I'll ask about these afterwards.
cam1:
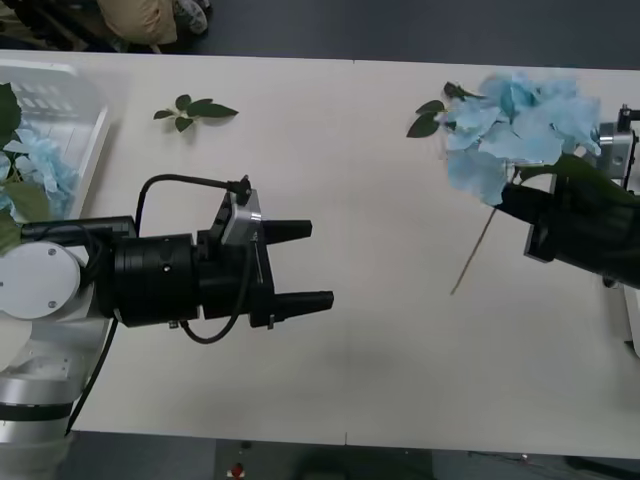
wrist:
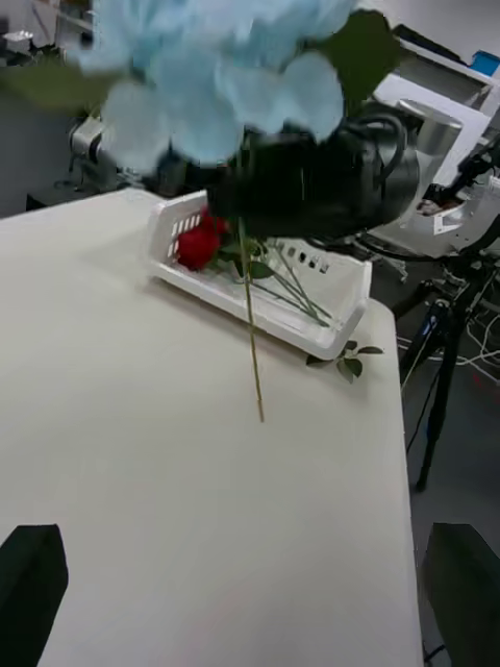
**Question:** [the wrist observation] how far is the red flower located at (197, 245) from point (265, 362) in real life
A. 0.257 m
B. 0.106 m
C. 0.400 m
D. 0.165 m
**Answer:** A

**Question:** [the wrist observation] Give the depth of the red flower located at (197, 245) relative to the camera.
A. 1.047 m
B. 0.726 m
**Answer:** B

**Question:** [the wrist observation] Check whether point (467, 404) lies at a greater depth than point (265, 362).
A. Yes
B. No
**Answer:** A

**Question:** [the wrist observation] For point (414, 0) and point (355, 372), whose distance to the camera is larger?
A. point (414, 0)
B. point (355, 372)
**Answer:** A

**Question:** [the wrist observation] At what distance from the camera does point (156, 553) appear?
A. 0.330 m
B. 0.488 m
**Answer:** A

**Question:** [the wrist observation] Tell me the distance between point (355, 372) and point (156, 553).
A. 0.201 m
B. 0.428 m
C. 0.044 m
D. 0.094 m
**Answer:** B

